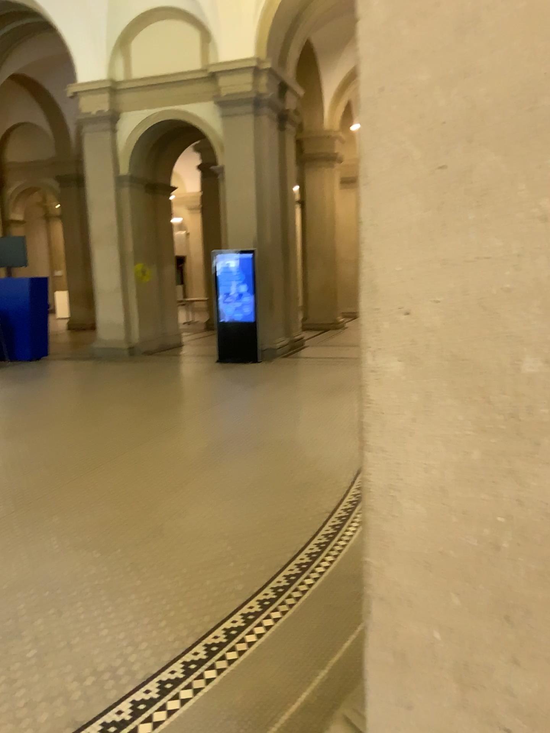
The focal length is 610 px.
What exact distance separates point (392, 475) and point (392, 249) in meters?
0.43

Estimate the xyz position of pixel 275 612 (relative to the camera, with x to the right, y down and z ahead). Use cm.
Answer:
(0, 103, 251)

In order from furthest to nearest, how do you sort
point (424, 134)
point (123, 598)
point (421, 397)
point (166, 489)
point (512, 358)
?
point (166, 489), point (123, 598), point (421, 397), point (424, 134), point (512, 358)

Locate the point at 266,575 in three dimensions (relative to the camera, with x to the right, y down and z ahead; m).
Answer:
(-0.05, 0.98, 2.83)

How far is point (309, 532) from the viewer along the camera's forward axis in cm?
329

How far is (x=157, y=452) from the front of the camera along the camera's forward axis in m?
4.75

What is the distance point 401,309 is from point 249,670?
64.0 inches

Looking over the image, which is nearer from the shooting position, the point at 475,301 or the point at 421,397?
the point at 475,301

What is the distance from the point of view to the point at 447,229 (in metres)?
1.02

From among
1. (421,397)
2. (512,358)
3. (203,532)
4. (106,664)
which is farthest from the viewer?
(203,532)

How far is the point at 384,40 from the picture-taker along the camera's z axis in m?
1.09

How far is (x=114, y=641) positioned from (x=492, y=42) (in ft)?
7.59

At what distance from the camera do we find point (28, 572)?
2.92m

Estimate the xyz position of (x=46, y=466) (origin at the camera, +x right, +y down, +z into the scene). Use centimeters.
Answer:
(-169, 75, 447)

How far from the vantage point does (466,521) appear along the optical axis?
1.07 meters

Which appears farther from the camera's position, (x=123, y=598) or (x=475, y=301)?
(x=123, y=598)

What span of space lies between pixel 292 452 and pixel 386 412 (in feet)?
11.8

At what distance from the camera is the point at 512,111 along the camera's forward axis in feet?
3.01

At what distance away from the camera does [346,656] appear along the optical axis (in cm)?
222

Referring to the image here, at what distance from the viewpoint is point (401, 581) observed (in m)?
1.19

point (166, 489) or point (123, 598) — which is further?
point (166, 489)

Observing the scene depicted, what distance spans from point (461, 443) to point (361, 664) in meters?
1.43

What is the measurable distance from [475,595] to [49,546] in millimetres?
2679
